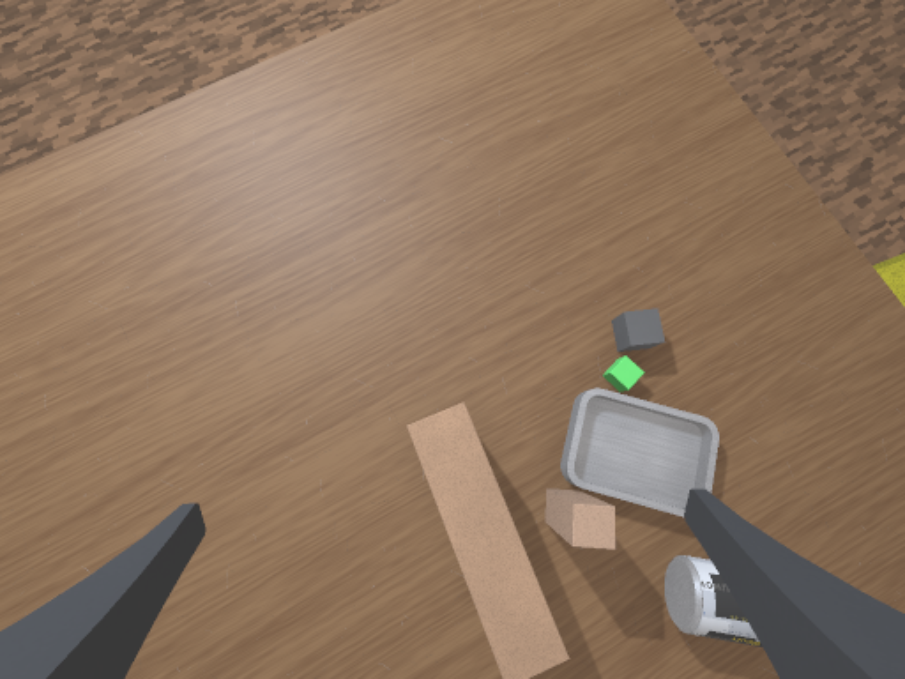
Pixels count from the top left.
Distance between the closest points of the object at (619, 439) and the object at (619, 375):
7 millimeters
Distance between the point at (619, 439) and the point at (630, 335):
127 millimeters
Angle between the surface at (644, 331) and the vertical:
90 deg
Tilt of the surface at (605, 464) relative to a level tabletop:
0 deg
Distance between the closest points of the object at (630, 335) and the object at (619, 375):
10 millimeters
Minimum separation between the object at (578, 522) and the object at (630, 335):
179 millimeters
